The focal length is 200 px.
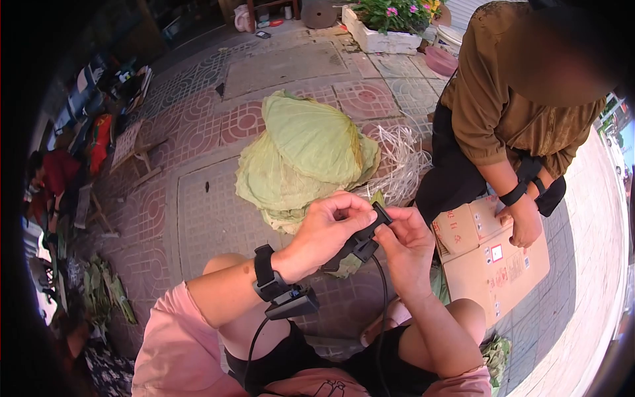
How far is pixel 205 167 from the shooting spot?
0.864 m

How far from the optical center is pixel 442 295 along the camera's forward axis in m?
0.659

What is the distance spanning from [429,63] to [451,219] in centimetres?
137.4

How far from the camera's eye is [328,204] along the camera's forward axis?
0.249 meters

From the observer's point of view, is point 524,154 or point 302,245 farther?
point 524,154

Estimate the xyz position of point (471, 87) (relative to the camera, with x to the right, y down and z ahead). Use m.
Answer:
(0.245, -0.218, 0.257)

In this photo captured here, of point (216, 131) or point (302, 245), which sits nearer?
point (302, 245)

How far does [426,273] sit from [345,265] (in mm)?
423

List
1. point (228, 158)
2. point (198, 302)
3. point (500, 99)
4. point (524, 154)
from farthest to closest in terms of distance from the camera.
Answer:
point (228, 158), point (524, 154), point (500, 99), point (198, 302)

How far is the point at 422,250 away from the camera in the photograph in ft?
0.752

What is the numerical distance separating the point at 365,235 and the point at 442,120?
0.422 m

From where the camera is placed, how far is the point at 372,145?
808 mm

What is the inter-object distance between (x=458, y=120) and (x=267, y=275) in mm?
411

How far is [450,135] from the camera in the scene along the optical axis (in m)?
0.402

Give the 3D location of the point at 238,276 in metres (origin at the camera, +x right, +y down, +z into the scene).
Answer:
(-0.112, 0.078, 0.206)

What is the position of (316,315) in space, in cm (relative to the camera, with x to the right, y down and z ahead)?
(-7.1, 39.8, 68.0)

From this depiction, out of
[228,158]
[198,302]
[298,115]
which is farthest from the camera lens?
[228,158]

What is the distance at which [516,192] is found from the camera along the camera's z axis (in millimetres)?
285

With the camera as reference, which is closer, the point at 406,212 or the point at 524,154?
the point at 406,212

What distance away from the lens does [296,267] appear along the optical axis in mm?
214

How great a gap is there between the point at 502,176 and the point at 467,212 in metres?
0.233

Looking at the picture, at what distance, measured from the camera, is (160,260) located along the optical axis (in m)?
0.744

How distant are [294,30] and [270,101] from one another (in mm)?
1276
